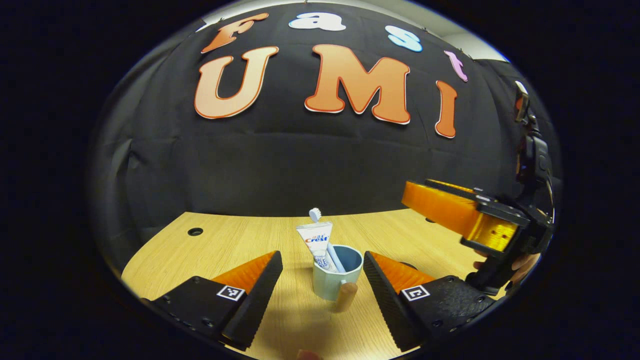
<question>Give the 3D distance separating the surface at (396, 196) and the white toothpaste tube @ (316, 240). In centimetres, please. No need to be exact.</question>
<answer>Roughly 54 cm.</answer>
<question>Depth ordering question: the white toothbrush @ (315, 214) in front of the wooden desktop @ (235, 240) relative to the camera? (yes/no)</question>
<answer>Yes.</answer>
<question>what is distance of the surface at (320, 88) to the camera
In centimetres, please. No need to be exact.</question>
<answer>Roughly 43 cm.</answer>
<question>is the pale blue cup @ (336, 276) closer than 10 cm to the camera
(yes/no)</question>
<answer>No.</answer>
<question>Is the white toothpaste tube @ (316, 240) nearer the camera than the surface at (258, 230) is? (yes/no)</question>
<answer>Yes.</answer>
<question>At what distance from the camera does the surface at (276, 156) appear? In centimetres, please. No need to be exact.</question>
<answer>Roughly 50 cm.</answer>
